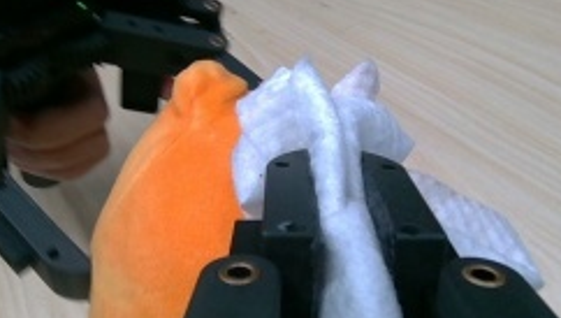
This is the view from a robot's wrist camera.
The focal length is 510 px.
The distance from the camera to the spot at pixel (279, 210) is 0.08 meters.
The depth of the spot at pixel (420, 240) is 0.07 meters.
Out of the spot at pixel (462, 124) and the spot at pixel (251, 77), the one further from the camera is the spot at pixel (462, 124).
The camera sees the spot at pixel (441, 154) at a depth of 0.27 meters.
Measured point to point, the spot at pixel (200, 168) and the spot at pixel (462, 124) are 0.20 meters apart.
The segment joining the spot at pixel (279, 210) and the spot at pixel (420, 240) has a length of 0.02 meters.
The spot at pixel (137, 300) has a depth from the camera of 0.11 meters.
